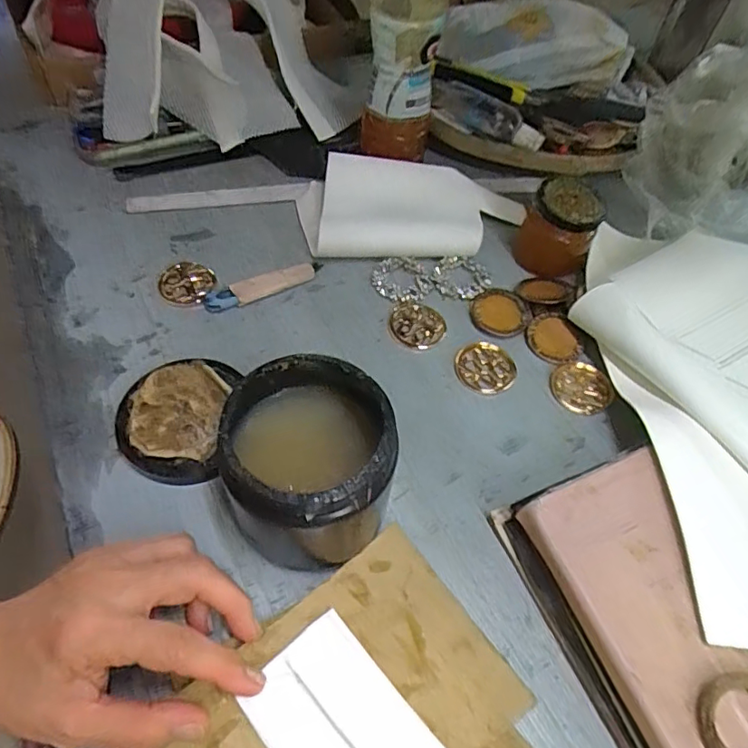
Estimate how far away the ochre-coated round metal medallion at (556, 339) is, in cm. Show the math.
Endpoints: (525, 339), (579, 339)
Actual size ≈ 4.3 cm
Apparent size = 579 - 525 = 54 px
Focal length ≈ 550 px
Depth = focal length · actual size / apparent size = 550 · 4.3 / 54 = 43.8 cm
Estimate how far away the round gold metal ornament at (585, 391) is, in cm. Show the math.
Endpoints: (549, 387), (612, 387)
Actual size ≈ 4.9 cm
Apparent size = 612 - 549 = 63 px
Depth = focal length · actual size / apparent size = 550 · 4.9 / 63 = 42.8 cm
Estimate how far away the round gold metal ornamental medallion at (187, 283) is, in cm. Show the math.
Endpoints: (157, 283), (217, 283)
Actual size ≈ 5.0 cm
Apparent size = 217 - 157 = 60 px
Depth = focal length · actual size / apparent size = 550 · 5.0 / 60 = 45.8 cm
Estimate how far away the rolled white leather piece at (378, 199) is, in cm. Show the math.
Endpoints: (296, 204), (480, 204)
Actual size ≈ 16.9 cm
Apparent size = 480 - 296 = 184 px
Depth = focal length · actual size / apparent size = 550 · 16.9 / 184 = 50.5 cm
